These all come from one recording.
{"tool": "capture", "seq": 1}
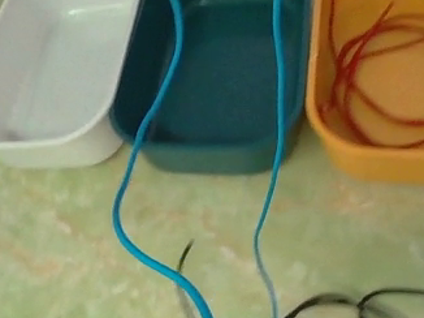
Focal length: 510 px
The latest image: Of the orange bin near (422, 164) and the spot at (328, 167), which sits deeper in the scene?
spot at (328, 167)

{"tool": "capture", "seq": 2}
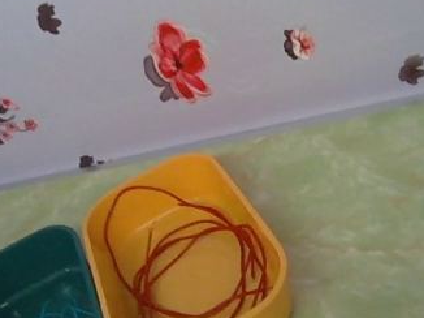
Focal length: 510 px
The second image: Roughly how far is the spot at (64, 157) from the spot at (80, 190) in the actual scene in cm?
9.4

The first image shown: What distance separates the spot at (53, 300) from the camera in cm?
42.2

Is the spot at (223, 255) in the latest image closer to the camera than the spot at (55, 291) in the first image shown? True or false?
false

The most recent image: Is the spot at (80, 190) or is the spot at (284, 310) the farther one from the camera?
spot at (80, 190)

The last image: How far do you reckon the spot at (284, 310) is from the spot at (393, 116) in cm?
30.0

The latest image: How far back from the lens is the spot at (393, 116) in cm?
61.3

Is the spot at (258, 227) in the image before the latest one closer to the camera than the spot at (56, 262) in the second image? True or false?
true

